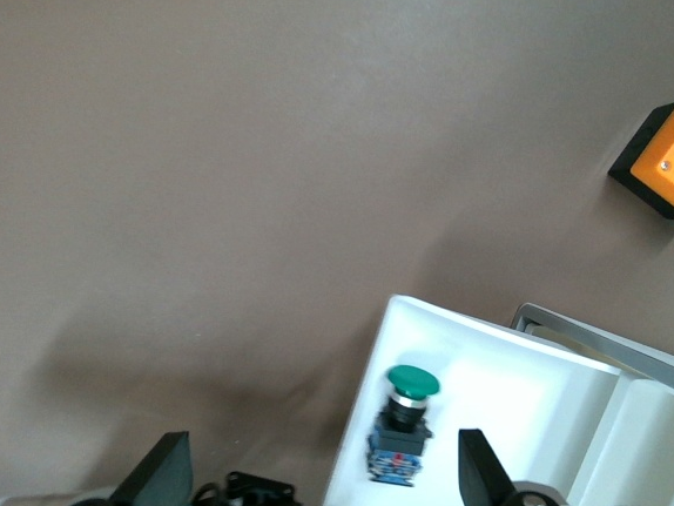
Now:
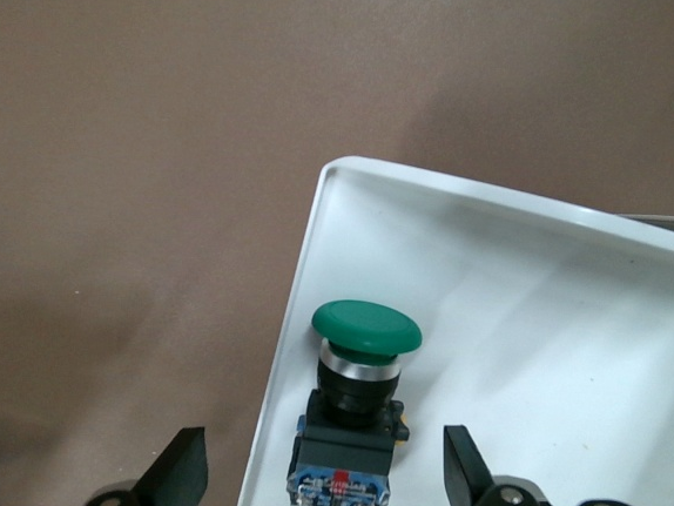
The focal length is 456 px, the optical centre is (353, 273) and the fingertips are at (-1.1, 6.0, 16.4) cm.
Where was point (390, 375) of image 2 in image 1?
[424, 404]
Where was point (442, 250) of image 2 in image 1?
[448, 339]
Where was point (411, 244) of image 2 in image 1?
[433, 334]
